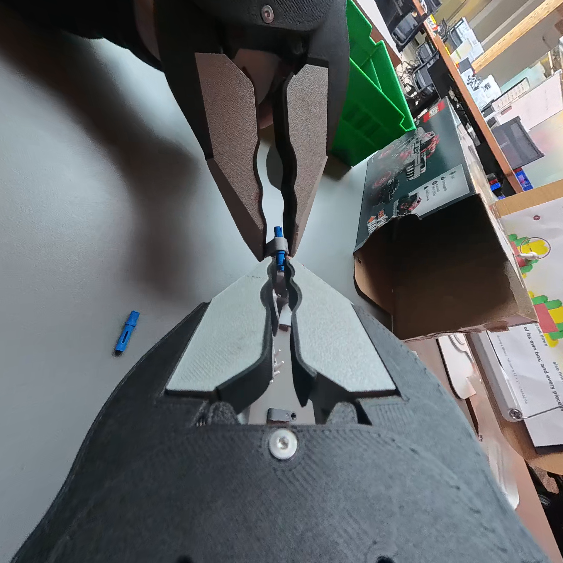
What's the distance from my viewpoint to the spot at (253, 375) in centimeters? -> It's about 6.9 cm away.
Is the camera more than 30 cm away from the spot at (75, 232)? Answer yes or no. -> no
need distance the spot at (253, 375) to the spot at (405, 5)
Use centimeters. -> Just about 375.8 cm.
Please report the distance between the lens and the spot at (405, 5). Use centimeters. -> Maybe 232.5 cm.
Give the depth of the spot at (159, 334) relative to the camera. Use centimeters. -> Estimated at 15.3 cm.
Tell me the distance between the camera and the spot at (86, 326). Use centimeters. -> Depth: 13.3 cm.
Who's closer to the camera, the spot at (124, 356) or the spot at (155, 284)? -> Closer: the spot at (124, 356)
